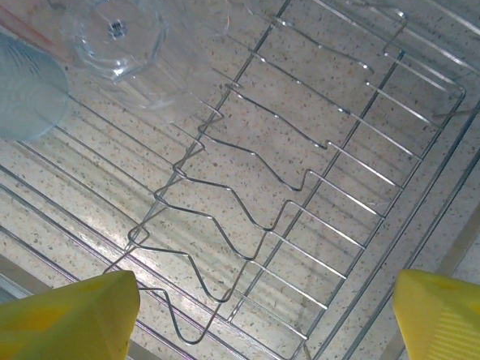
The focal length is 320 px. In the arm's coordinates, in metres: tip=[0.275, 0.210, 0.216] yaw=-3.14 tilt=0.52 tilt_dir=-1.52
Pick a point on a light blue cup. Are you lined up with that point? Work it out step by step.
Light blue cup: at (24, 92)
Where the gripper would land: (271, 219)
Offset right in the image ≈ -0.184 m
Offset up in the image ≈ 0.102 m
Image right, in the arm's axes = (cos(yaw), sin(yaw)) = (cos(-3.14), sin(-3.14)) = (-1.000, -0.002)
Image up, in the arm's axes = (-sin(yaw), cos(yaw)) = (0.002, -1.000)
Move = offset right × image right + offset up × image up = -0.184 × (-1.000, -0.002) + 0.102 × (0.002, -1.000) = (0.184, -0.102) m
New position = tip + move = (0.275, 0.210) + (0.184, -0.102) = (0.459, 0.108) m
Length of the move = √(0.184² + (-0.102)²) = 0.210 m
Lined up (within 0.02 m)? 0.210 ≥ 0.02, so no
